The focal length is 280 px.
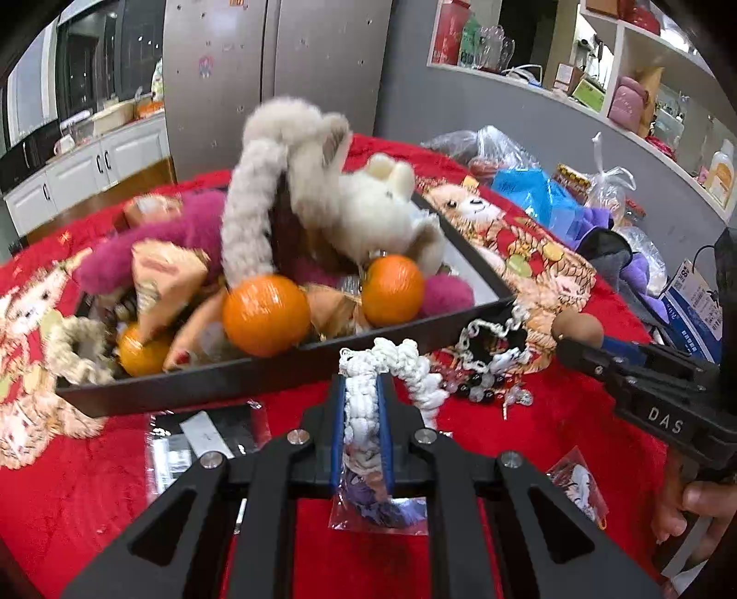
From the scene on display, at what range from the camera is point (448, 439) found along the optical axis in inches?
3.01

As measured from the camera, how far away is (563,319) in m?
0.164

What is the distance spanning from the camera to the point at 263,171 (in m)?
0.131

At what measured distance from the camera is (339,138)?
0.186 m

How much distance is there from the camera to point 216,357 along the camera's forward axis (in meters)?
0.127

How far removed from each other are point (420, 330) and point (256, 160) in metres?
0.131

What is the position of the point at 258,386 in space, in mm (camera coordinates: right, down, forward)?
(-56, 42, 142)

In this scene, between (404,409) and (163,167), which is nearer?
(404,409)

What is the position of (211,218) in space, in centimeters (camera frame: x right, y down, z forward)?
(-9.1, -5.5, 15.0)

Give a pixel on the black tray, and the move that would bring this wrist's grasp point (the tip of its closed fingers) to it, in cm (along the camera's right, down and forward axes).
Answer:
[207,383], offset (-7.8, 0.3, -0.5)

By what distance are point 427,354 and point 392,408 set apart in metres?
0.094

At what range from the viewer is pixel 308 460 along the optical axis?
7.2 cm

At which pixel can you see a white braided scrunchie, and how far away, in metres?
(406, 364), 0.123 metres

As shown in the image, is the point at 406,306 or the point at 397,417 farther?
the point at 406,306

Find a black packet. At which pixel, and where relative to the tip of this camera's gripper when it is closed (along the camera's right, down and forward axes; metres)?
(198,443), offset (-0.087, 0.037, -0.010)

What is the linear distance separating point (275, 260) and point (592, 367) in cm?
20.0

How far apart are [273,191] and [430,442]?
0.138 meters

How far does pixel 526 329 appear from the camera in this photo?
0.208 meters

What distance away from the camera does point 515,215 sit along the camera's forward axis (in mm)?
318

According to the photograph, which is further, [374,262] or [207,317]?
[374,262]

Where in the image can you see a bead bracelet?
(484, 392)
